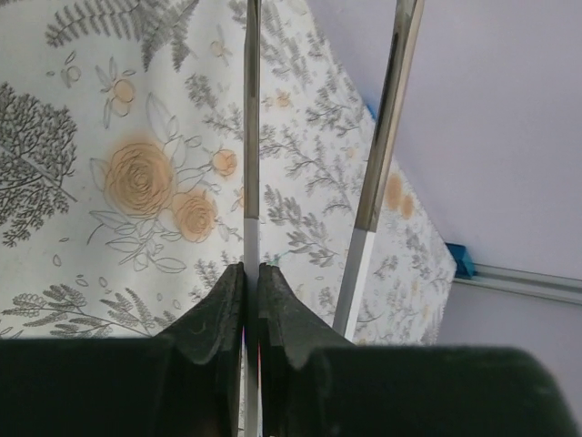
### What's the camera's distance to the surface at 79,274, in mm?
174 millimeters

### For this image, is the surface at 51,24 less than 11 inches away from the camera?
yes

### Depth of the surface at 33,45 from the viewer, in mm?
152 millimeters

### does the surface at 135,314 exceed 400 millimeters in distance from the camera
no

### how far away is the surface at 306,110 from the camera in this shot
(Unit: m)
0.297 meters

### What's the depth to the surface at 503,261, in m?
0.591 meters

